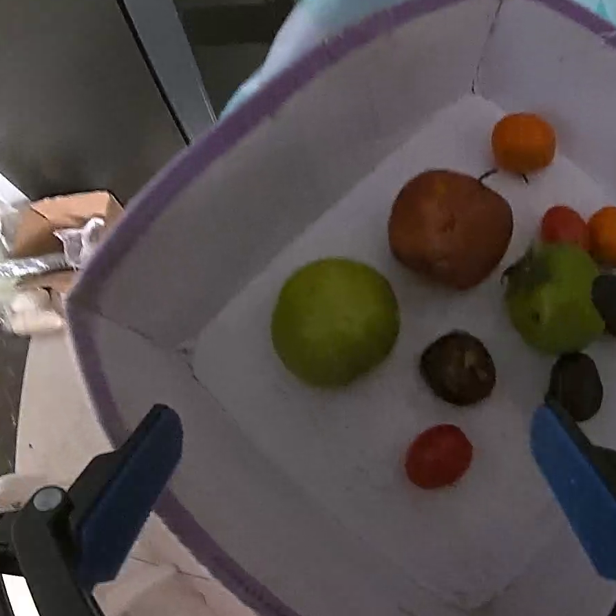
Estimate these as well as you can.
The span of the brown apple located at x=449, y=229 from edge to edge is 6 cm.
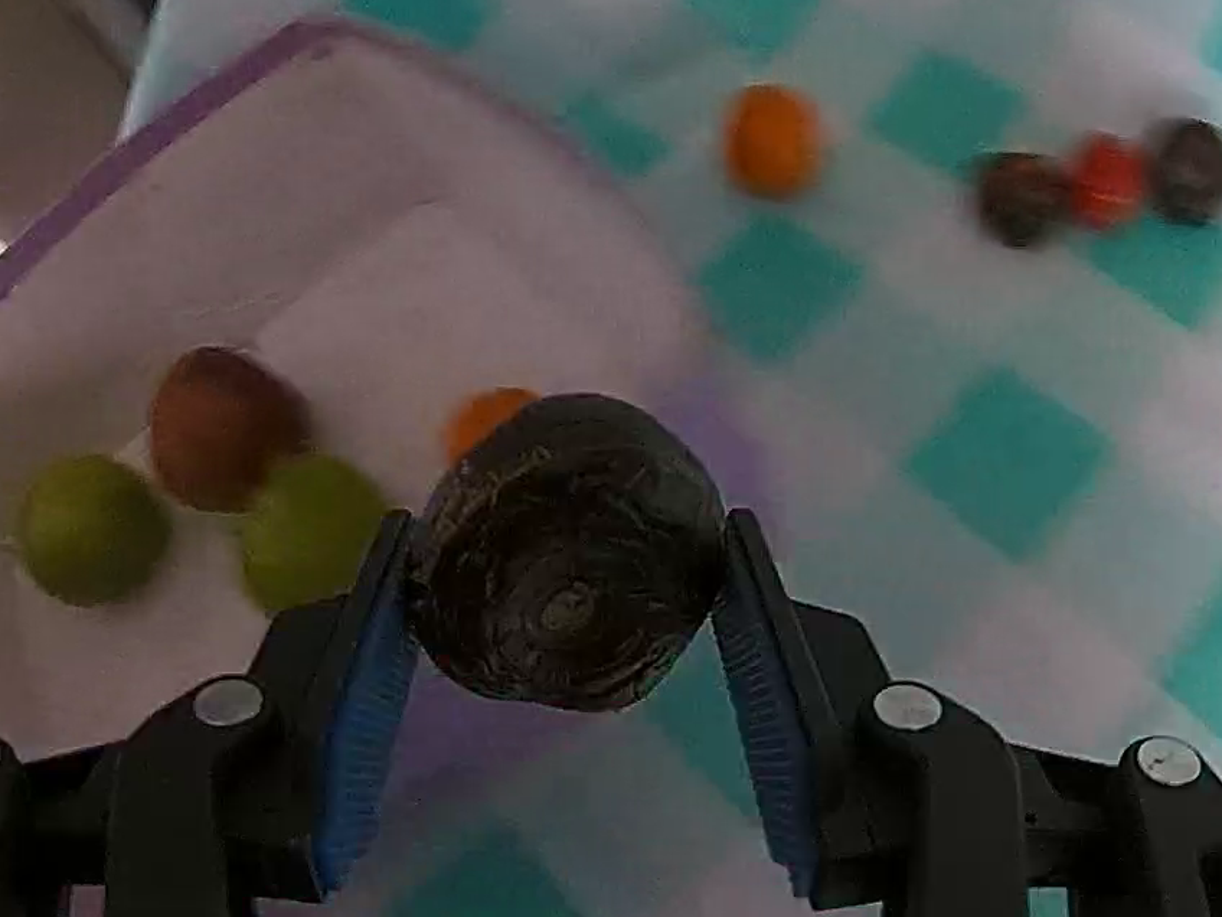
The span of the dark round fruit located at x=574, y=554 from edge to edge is 4 cm.
